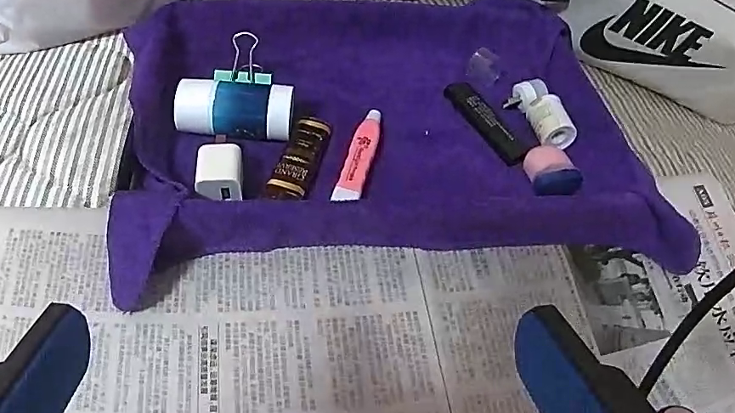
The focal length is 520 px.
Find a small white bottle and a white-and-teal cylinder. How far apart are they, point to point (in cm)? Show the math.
Small white bottle: at (545, 115), depth ≈ 34.0 cm
White-and-teal cylinder: at (232, 105), depth ≈ 32.4 cm
Offset across the image ≈ 21.6 cm
Depth offset = 34.0 − 32.4 = 1.6 cm
Distance = √(offset across the image² + depth offset²) = √(21.6² + 1.6²) = 21.7 cm
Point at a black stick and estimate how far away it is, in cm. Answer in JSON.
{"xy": [485, 124], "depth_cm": 35.0}
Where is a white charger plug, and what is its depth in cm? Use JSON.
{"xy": [218, 172], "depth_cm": 29.2}
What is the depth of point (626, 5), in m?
0.368
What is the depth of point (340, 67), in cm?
40.3
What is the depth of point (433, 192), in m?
0.321
